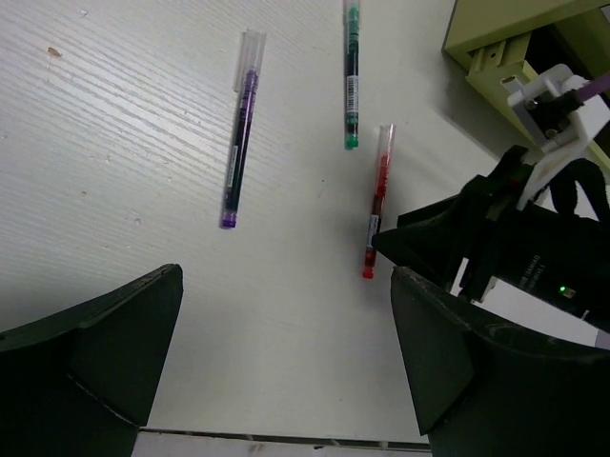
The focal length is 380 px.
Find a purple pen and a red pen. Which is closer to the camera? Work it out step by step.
Purple pen: pixel (253, 47), depth ≈ 26.9 cm
Red pen: pixel (386, 135), depth ≈ 34.4 cm
Comparison: 26.9 < 34.4
Closer to the camera: purple pen
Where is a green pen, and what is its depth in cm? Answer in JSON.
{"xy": [353, 71], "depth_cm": 31.0}
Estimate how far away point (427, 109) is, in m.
0.369
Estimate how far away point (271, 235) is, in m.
0.291
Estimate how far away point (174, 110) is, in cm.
24.5
